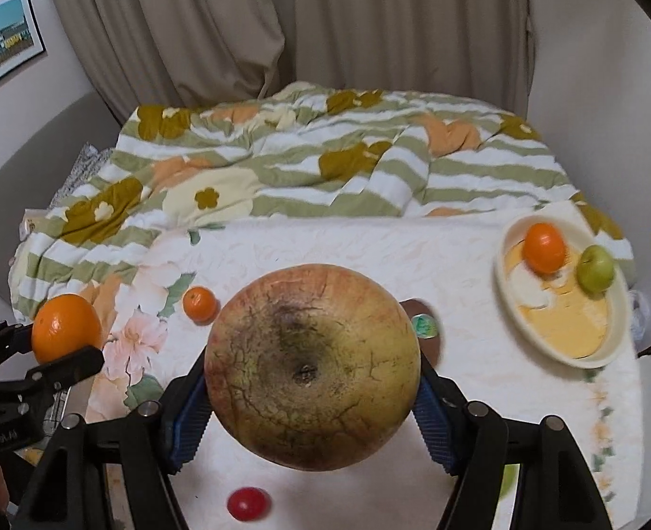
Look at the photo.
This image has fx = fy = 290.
In this image, the depth of pixel (99, 122) is roughly 105 cm.
Of pixel (75, 261) and pixel (442, 455), the one nearer the lens is pixel (442, 455).
The depth of pixel (209, 277) is 33 cm.
The distance between the lens and pixel (544, 251) is 25 cm.
